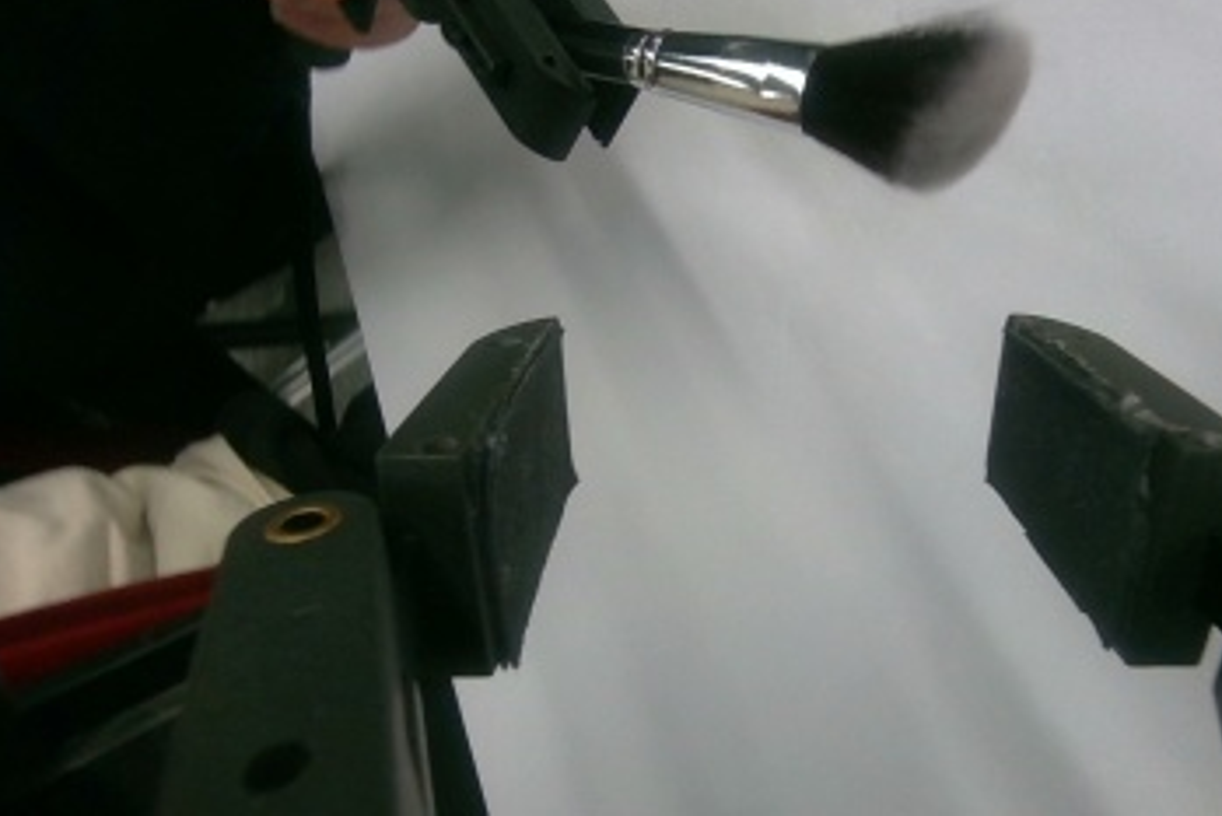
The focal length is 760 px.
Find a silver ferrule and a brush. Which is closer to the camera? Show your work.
Silver ferrule: at (730, 71), depth ~ 14.0 cm
Brush: at (901, 96), depth ~ 11.4 cm
Comparison: 11.4 < 14.0
Closer to the camera: brush
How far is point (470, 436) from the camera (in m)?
0.07
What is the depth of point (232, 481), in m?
0.30
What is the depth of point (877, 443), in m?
0.20
